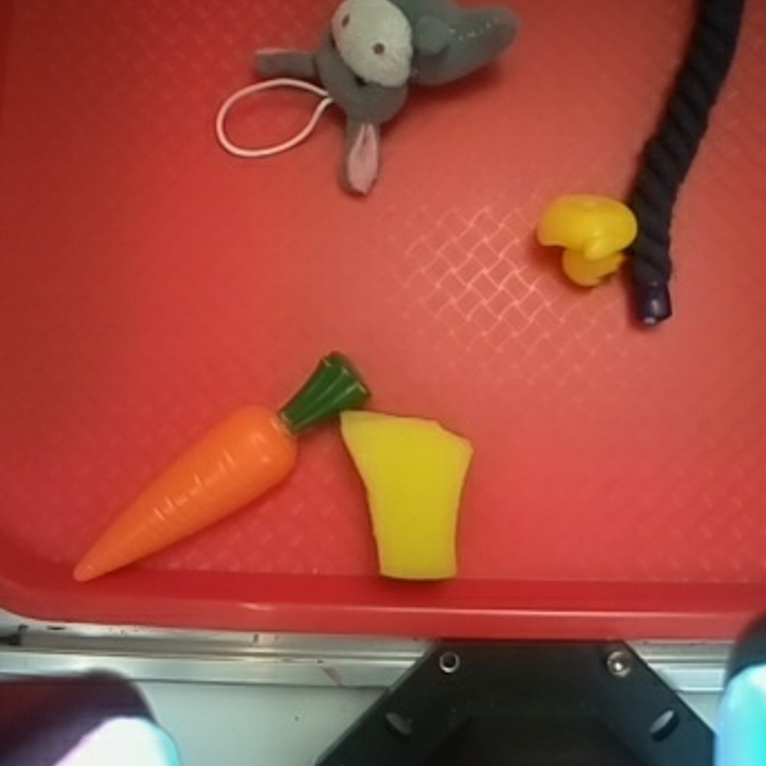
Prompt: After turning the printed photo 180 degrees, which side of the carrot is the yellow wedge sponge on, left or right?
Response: Left

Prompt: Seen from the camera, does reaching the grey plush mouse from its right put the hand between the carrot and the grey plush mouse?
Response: No

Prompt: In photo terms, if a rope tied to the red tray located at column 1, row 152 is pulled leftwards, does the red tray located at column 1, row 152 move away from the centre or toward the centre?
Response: Away from the centre

